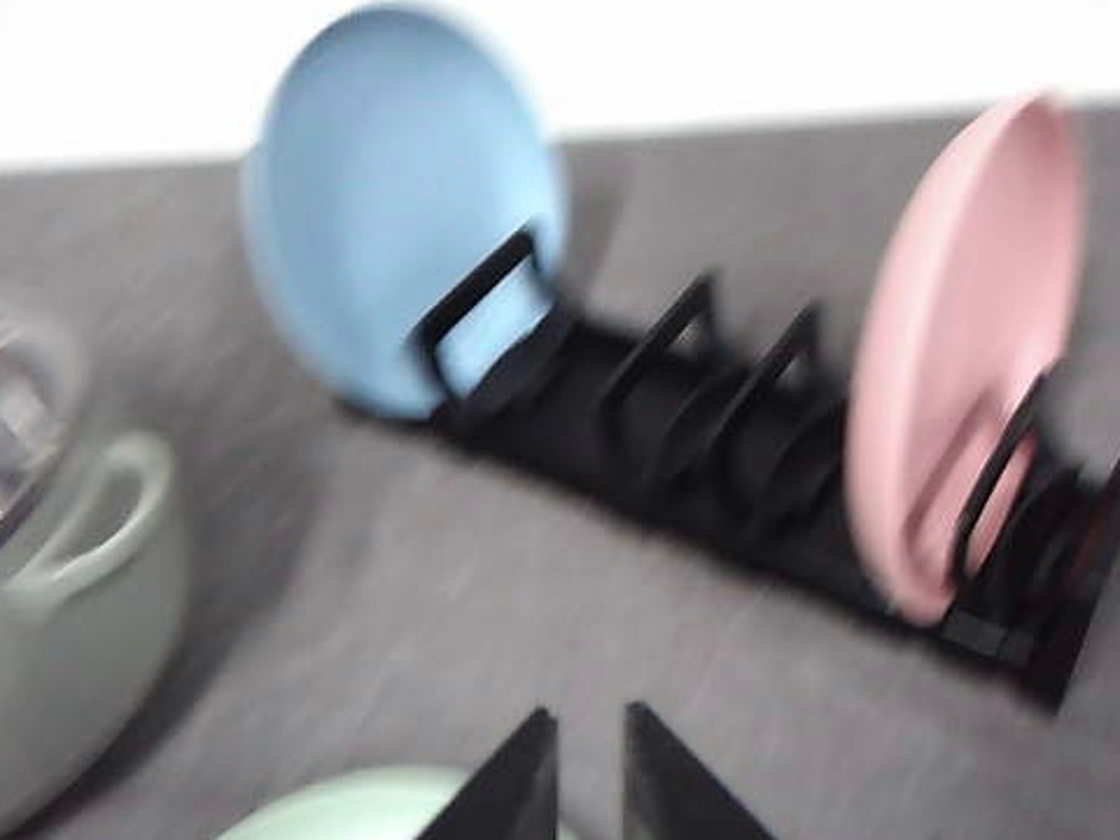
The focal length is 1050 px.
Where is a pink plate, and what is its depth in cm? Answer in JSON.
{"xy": [974, 299], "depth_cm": 45.8}
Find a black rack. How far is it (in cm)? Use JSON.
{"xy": [715, 446], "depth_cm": 45.9}
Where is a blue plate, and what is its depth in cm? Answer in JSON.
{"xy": [397, 164], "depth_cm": 55.9}
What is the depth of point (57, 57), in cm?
79.7
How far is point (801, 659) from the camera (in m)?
0.463
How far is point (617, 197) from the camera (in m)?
0.730
